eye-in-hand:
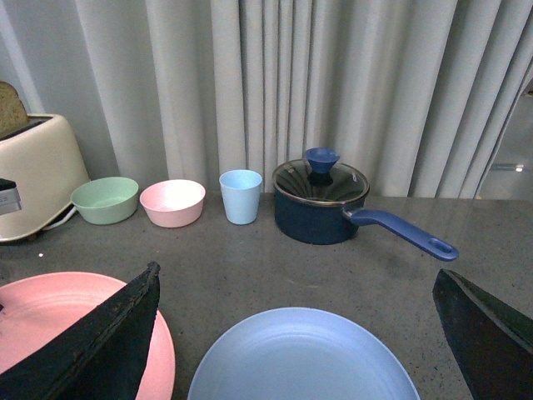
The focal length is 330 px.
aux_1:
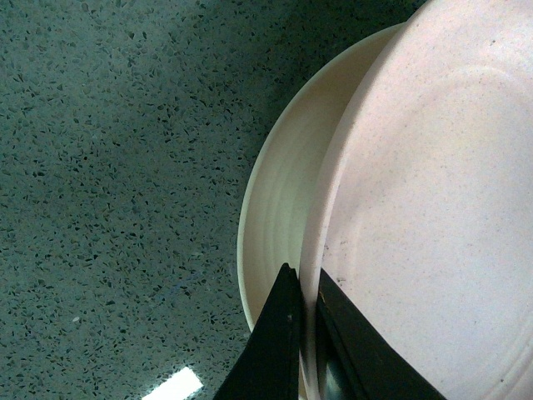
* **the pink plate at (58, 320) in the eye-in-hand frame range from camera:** 0.40 meters
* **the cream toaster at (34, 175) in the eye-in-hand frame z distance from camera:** 0.55 meters
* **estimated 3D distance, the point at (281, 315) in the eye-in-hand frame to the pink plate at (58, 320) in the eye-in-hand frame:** 0.27 meters
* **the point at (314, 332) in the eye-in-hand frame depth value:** 0.39 meters
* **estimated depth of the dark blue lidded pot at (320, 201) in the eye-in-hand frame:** 0.51 meters
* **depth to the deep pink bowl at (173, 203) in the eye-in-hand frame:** 0.65 meters
